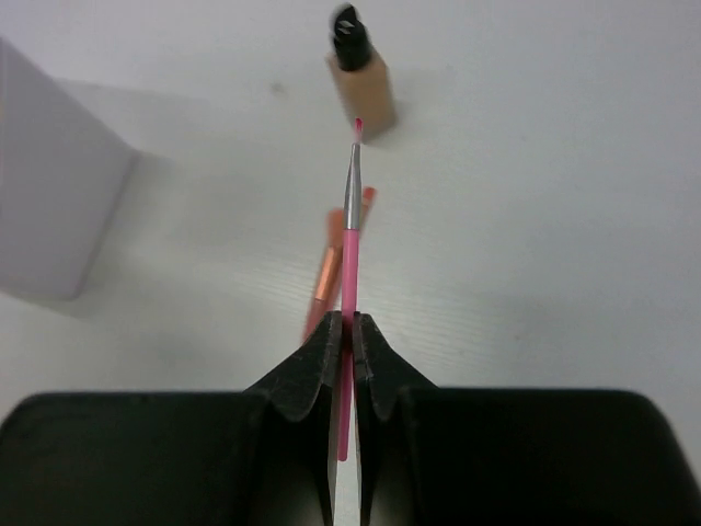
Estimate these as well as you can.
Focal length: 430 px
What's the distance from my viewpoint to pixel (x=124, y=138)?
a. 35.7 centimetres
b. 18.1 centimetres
a
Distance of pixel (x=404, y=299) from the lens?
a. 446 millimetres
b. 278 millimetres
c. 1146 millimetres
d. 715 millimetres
b
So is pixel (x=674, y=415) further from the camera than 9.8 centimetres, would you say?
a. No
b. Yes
b
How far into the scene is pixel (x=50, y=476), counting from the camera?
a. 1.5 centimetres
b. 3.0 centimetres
b
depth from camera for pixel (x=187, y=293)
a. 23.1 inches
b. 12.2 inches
b
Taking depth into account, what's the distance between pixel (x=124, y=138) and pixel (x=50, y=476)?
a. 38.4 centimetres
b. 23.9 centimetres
a
